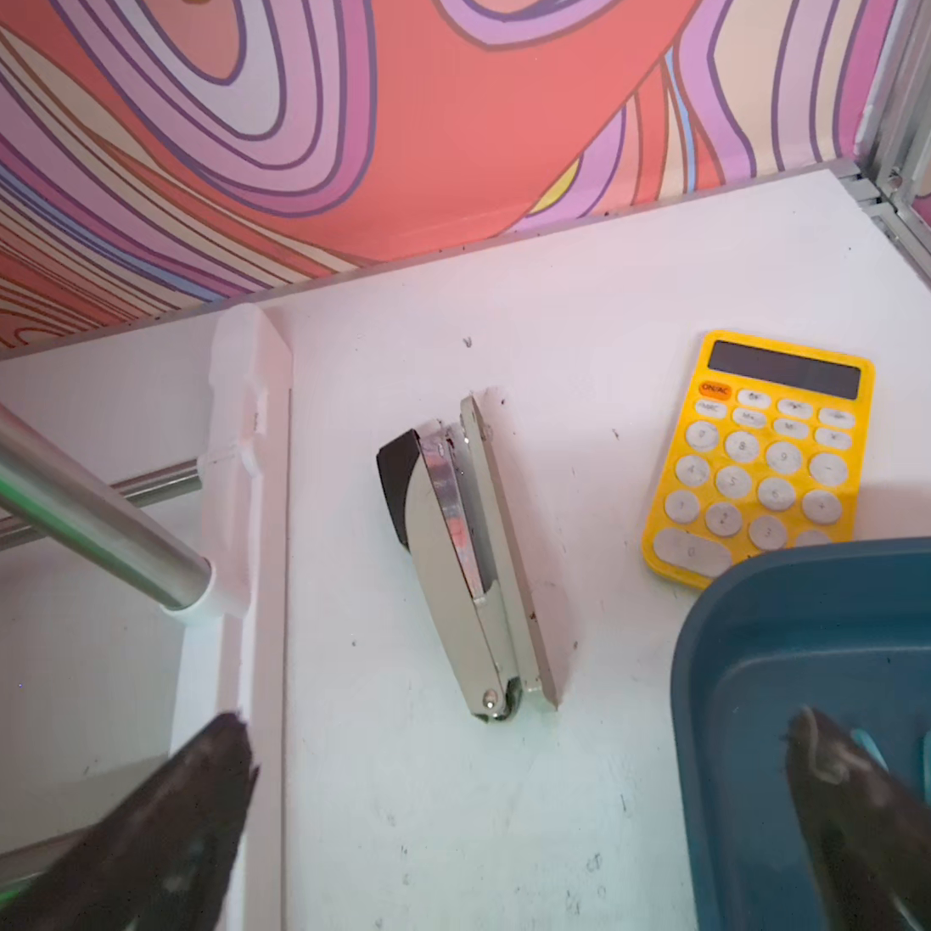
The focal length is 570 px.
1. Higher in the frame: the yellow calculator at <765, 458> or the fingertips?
the yellow calculator at <765, 458>
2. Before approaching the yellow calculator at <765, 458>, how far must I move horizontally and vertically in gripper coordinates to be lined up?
right by 12.2 centimeters, then down by 5.4 centimeters
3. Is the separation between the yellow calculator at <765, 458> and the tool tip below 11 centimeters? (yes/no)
no
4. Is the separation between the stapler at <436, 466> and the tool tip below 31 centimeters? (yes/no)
yes
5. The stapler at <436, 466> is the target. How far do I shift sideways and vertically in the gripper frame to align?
left by 4.3 centimeters, then down by 6.6 centimeters
